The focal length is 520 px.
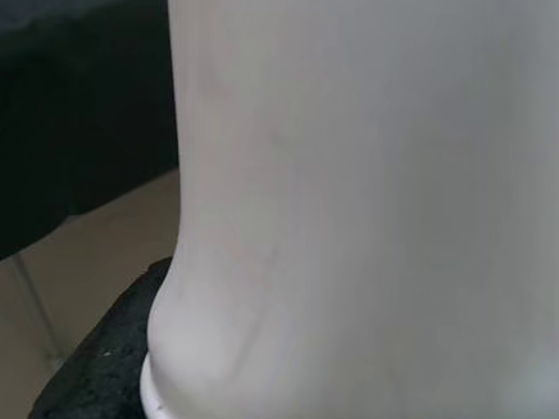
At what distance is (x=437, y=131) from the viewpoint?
5.9 centimetres

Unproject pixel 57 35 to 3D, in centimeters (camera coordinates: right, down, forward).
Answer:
(-10.0, -7.8, 24.1)

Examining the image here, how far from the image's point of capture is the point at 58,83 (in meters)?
0.254

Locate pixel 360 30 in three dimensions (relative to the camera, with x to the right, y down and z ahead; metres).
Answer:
(0.009, -0.019, 0.057)

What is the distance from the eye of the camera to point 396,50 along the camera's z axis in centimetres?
5.7

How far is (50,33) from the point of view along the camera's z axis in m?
0.239

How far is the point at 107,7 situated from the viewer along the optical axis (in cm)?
25.5

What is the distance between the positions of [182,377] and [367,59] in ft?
0.133

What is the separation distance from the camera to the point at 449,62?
58 millimetres

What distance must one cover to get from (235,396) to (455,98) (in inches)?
1.62

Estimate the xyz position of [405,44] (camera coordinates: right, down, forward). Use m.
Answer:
(0.014, -0.018, 0.057)

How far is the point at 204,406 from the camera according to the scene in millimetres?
56

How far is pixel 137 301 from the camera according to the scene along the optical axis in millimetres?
73

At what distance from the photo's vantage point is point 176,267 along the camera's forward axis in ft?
0.215

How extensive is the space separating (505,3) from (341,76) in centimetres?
1.9

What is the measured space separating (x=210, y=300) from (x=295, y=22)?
0.105ft

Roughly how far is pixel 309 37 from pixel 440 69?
1.5cm

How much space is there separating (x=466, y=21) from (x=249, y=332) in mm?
42
